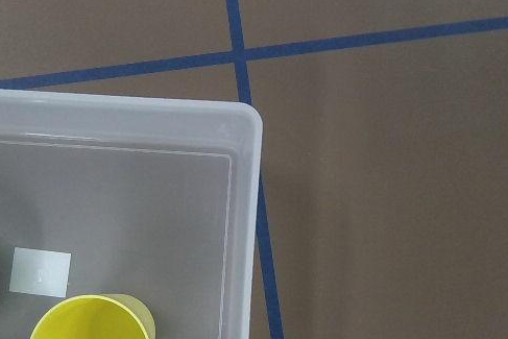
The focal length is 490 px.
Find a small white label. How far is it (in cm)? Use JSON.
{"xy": [39, 272], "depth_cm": 38.6}
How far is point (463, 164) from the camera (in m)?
0.39
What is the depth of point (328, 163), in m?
0.39
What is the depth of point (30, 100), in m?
0.29
